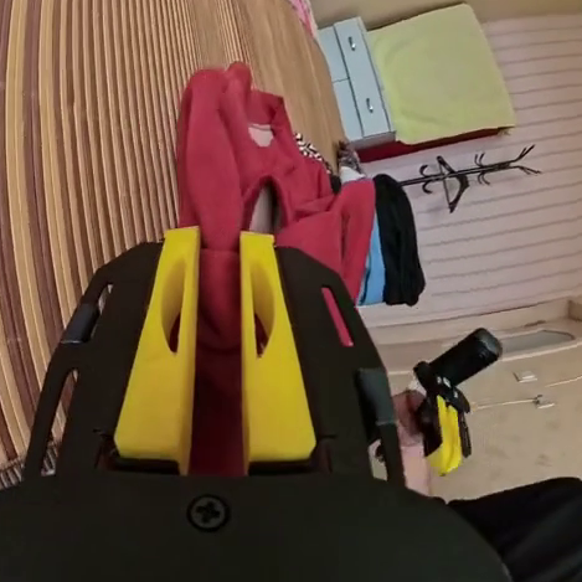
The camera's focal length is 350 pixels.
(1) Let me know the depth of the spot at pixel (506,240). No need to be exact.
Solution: Looking through the camera, the spot at pixel (506,240) is about 9 ft away.
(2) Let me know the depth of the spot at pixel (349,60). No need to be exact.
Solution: Looking through the camera, the spot at pixel (349,60) is about 8 ft away.
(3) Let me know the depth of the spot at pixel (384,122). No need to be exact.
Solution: Looking through the camera, the spot at pixel (384,122) is about 8 ft away.
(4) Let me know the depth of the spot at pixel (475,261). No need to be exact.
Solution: Looking through the camera, the spot at pixel (475,261) is about 10 ft away.
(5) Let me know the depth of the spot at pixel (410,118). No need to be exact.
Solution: Looking through the camera, the spot at pixel (410,118) is about 8 ft away.
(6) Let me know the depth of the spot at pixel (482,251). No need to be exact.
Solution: Looking through the camera, the spot at pixel (482,251) is about 10 ft away.
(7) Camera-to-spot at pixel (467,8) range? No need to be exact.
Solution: The spot at pixel (467,8) appears at a camera distance of 7 ft.
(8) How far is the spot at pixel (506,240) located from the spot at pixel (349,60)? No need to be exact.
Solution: Between the spot at pixel (506,240) and the spot at pixel (349,60), the distance is 7 ft.
